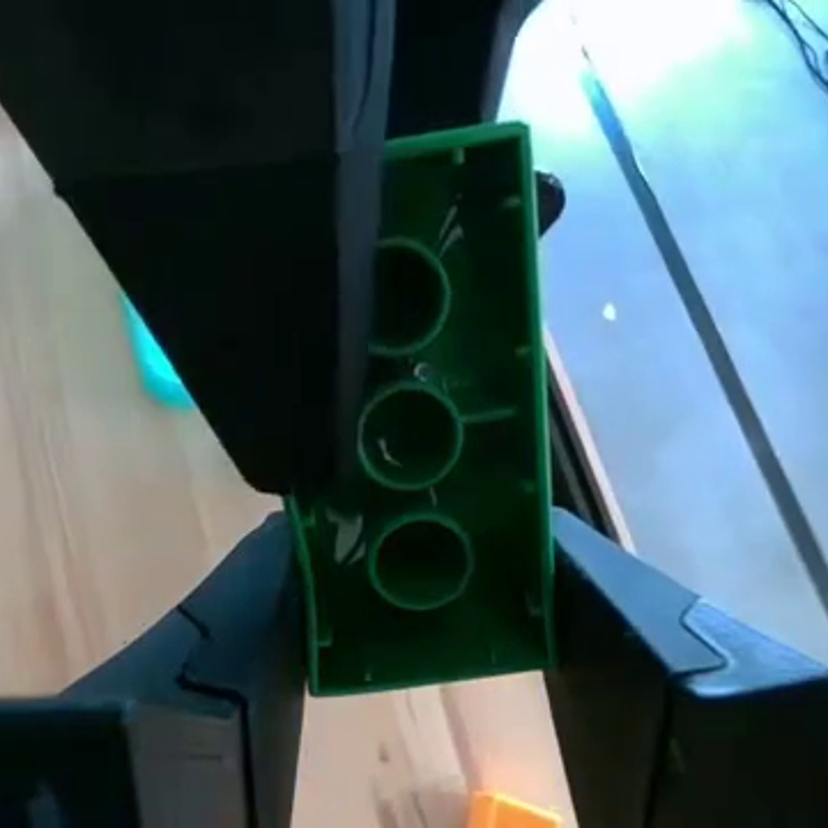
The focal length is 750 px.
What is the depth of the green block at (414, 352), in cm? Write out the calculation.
Real size ~ 6.3 cm
Edge pixels: (407, 139), (425, 682)
Size in the image = sqrt((425 - 407)**2 + (682 - 139)**2) = 543 px
Distance from the camera = focal length * real size / size in the image = 750 * 6.3 / 543 = 8.7 cm
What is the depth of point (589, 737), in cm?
7.7
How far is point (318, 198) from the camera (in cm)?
5.8
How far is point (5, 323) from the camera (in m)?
0.331
